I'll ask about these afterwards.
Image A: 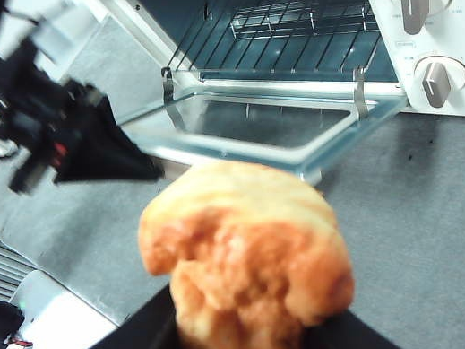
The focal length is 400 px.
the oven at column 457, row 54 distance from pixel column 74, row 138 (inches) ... 11.3
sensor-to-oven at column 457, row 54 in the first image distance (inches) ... 10.5
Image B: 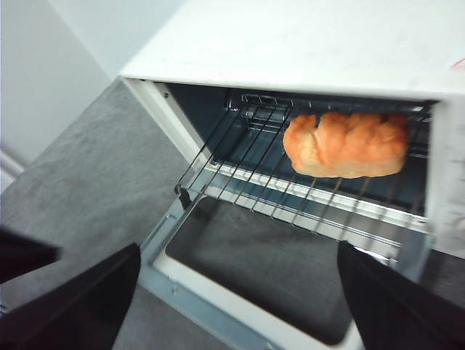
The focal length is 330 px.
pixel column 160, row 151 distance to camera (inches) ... 22.4
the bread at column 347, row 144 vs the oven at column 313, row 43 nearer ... oven
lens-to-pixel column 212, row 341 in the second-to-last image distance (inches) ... 3.1
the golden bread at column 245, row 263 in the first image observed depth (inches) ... 3.1
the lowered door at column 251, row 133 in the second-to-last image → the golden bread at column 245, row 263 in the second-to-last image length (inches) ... 16.2
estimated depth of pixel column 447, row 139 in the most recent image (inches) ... 7.3
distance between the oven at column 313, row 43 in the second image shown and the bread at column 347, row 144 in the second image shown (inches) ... 3.5
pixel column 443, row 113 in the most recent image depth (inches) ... 6.8
